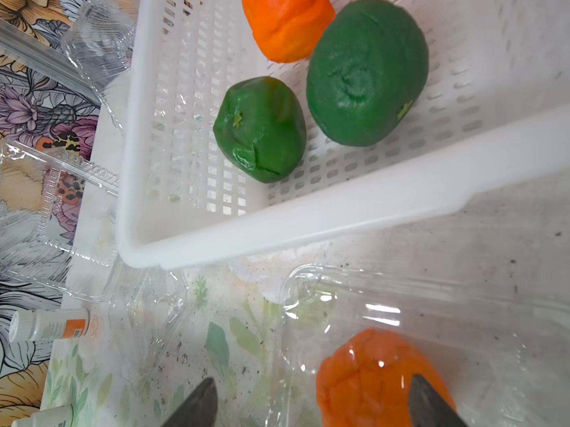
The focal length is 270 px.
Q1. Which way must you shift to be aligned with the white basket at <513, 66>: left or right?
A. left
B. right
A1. B

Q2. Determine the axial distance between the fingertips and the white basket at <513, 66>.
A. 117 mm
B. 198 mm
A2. A

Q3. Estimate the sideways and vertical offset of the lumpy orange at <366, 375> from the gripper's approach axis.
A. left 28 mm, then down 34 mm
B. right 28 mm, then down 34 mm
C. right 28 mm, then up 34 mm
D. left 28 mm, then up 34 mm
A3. B

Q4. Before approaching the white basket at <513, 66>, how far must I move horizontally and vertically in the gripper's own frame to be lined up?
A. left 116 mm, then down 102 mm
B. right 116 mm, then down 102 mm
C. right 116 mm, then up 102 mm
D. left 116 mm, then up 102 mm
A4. C

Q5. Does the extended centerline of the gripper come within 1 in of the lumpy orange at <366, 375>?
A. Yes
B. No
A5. B

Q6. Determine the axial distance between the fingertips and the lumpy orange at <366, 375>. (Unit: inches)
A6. 1.2 in

